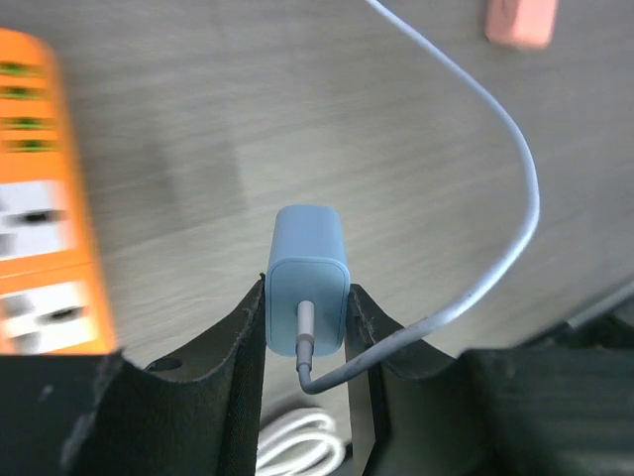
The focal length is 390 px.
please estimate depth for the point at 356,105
270 mm
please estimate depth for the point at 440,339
368 mm
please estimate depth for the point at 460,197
338 mm
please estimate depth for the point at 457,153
324 mm
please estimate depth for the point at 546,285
431 mm
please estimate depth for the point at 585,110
392 mm
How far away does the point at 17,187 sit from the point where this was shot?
168 mm
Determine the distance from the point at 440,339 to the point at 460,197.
135 mm
